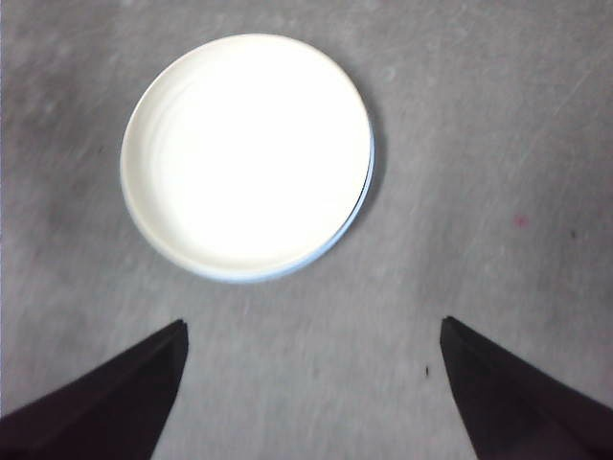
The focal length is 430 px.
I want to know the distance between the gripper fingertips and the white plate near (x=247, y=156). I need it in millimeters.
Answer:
Approximately 278 millimeters.
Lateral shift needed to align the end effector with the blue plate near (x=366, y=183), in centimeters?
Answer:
4.0 centimeters to the right.
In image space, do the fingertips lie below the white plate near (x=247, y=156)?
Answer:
Yes.
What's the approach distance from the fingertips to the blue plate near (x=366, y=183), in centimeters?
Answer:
22.1 centimeters ahead.
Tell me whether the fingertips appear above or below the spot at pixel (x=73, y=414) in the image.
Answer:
In the image, the fingertips are above the spot at pixel (x=73, y=414).
